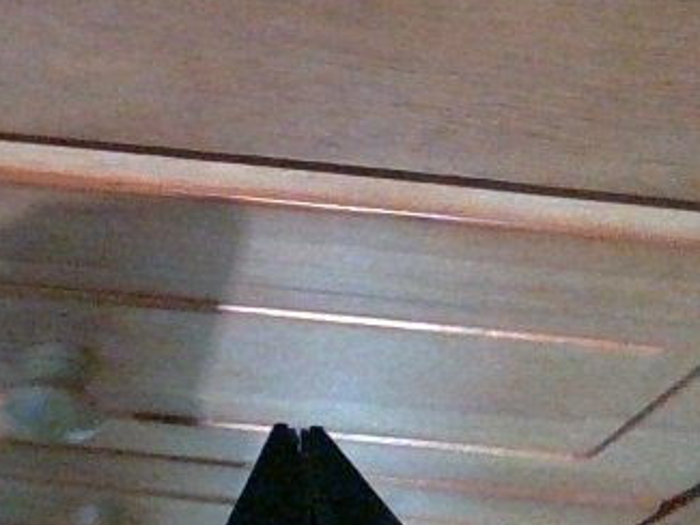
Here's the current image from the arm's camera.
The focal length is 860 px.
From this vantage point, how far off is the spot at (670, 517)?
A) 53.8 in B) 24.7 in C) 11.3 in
C
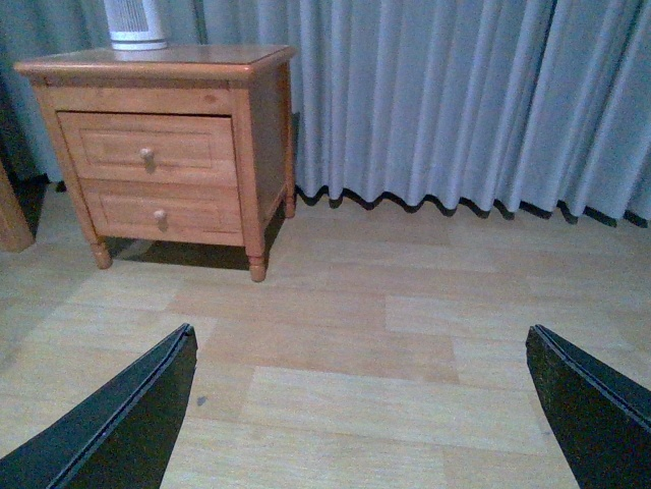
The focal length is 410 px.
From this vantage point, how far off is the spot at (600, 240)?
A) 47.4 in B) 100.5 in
A
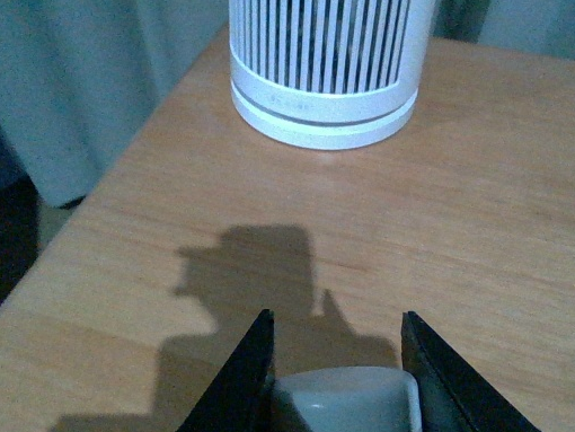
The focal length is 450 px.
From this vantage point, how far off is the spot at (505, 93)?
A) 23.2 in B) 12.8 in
B
